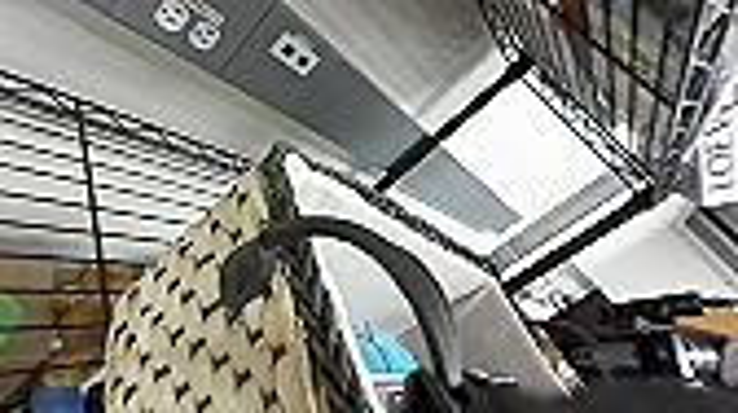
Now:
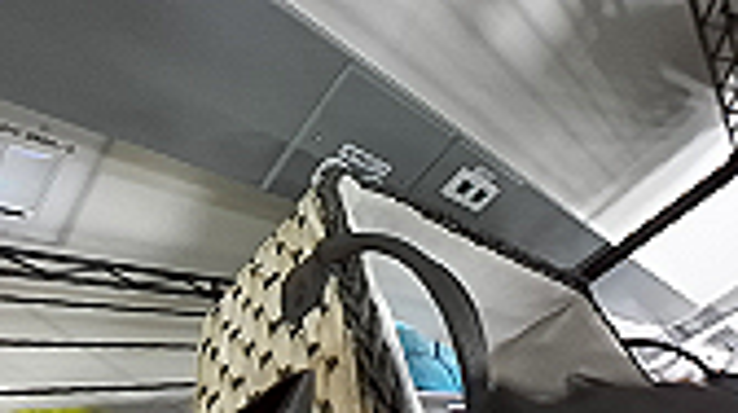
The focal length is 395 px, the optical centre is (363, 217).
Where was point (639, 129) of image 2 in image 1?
[441, 37]
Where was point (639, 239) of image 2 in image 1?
[448, 130]
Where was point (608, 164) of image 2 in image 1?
[422, 65]
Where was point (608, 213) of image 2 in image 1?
[430, 112]
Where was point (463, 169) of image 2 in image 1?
[286, 32]
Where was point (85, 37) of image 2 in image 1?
out of view
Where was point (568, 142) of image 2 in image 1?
[385, 37]
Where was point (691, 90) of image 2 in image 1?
[474, 8]
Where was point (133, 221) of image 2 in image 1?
out of view
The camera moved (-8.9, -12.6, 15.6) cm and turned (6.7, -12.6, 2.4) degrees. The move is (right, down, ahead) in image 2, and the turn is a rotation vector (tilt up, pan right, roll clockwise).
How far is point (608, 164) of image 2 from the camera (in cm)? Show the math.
Same point in image 1: (422, 65)
Lens distortion: small
With the camera's turn undone = (422, 65) rotated by (-6.7, 12.6, -2.4) degrees = (505, 105)
Shift in x = 505 − 608 = -103 px
Pixels from centre = 505 − 363 = 142 px
Depth = (focal length × move right − pixels from centre × move ahead) ÷ shift = (395 × (-8.9) − 142 × 15.6) ÷ (-103) = (-3515.5 − 2215.2) ÷ (-103) = -5730.7 ÷ (-103) = 55.6 cm
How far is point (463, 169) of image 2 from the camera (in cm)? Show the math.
Same point in image 1: (286, 32)
Lens distortion: small
With the camera's turn undone = (286, 32) rotated by (-6.7, 12.6, -2.4) degrees = (369, 90)
Shift in x = 369 − 463 = -94 px
Pixels from centre = 369 − 363 = 6 px
Depth = (focal length × move right − pixels from centre × move ahead) ÷ shift = (395 × (-8.9) − 6 × 15.6) ÷ (-94) = (-3515.5 − 93.6) ÷ (-94) = -3609.1 ÷ (-94) = 38.4 cm
